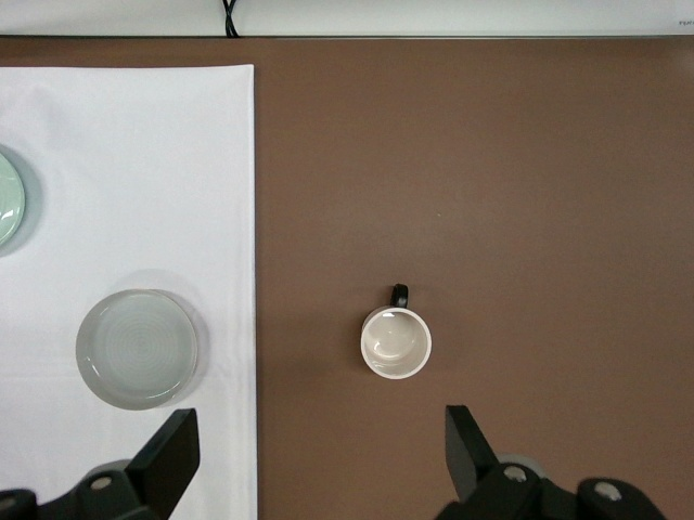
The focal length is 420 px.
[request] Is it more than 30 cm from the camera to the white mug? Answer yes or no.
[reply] Yes.
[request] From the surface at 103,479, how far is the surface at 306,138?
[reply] 59.9 cm.
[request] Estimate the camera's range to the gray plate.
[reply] 64.8 cm.
